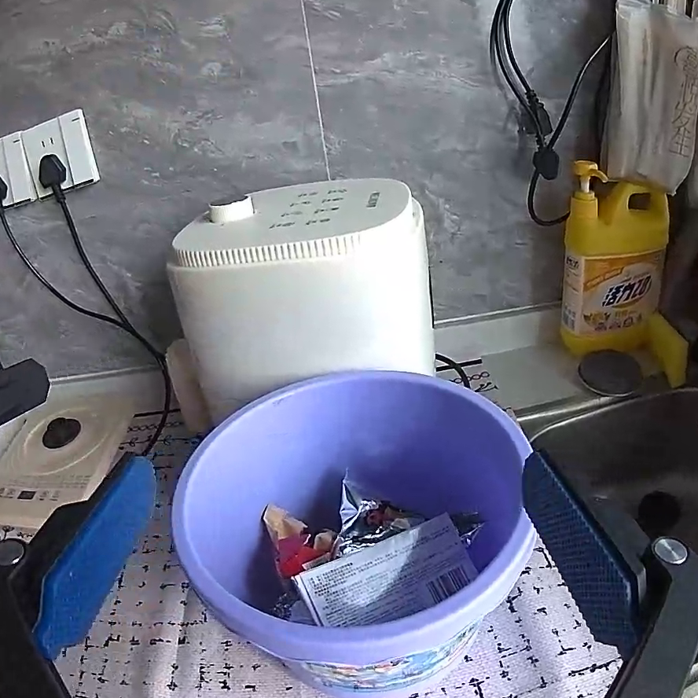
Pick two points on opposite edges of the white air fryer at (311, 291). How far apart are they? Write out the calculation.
Physical size ≈ 19.0 cm
Edges: (182, 323), (428, 263)
Apparent size = √((428 - 182)² + (323 - 263)²) = 253 px
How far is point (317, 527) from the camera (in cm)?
35.3
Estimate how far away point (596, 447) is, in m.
0.49
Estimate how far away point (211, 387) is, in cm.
38.1
